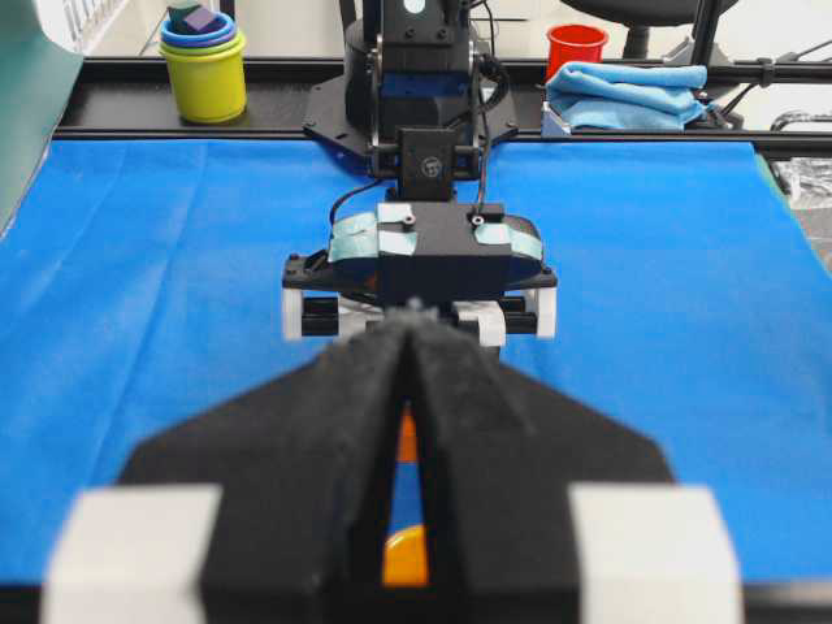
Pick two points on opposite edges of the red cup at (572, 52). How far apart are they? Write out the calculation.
True size ~ 5.7 cm
Edge pixels: (549, 51), (602, 55)
Apparent size = sqrt((602 - 549)**2 + (55 - 51)**2) = 53 px
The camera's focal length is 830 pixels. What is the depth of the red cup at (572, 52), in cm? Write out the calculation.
Depth = focal length * true size / apparent size = 830 * 5.7 / 53 = 89.3 cm
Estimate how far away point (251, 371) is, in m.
0.537
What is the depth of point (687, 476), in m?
0.477
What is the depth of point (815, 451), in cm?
49.4
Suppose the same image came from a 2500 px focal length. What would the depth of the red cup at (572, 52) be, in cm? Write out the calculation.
Depth = focal length * true size / apparent size = 2500 * 5.7 / 53 = 268.9 cm
